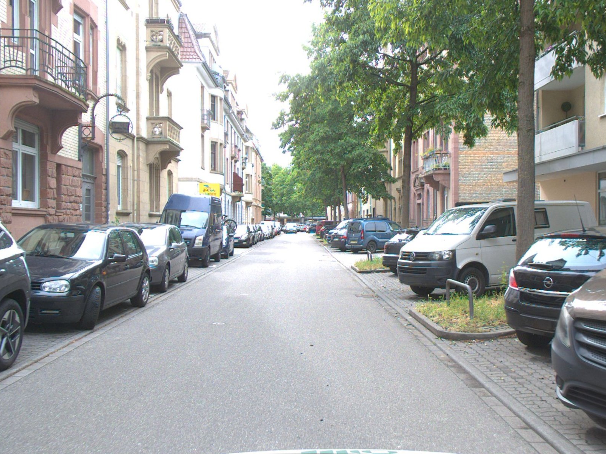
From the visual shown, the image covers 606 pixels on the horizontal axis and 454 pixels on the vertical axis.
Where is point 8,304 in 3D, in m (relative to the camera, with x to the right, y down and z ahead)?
(-3.04, 0.77, 6.41)

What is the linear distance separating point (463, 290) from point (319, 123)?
40943 millimetres

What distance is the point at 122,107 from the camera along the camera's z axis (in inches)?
875

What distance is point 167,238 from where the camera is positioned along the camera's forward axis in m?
14.5

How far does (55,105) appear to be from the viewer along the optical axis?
1532cm

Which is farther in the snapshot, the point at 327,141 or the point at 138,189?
the point at 327,141

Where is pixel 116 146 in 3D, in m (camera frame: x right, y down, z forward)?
(-6.56, -2.70, 21.63)

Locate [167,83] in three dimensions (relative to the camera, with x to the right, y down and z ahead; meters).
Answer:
(-6.42, -6.48, 29.09)

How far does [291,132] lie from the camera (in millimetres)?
48033

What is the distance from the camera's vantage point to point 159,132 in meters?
25.1

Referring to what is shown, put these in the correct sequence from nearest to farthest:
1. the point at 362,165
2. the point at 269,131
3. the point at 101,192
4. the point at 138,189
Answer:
the point at 101,192
the point at 138,189
the point at 362,165
the point at 269,131

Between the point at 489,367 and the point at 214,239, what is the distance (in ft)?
56.9

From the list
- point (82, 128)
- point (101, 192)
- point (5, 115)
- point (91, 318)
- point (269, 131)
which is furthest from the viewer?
point (269, 131)

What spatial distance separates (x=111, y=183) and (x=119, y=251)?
11403mm

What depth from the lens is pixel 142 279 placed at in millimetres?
11126

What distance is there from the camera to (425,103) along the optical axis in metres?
25.6

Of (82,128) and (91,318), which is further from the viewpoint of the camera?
(82,128)

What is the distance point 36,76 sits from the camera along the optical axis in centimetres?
1511

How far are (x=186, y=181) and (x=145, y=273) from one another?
2834 cm

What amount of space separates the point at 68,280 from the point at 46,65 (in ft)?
28.6

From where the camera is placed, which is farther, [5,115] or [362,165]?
[362,165]

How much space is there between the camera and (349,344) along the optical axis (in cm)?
802

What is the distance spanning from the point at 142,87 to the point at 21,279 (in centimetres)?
1904
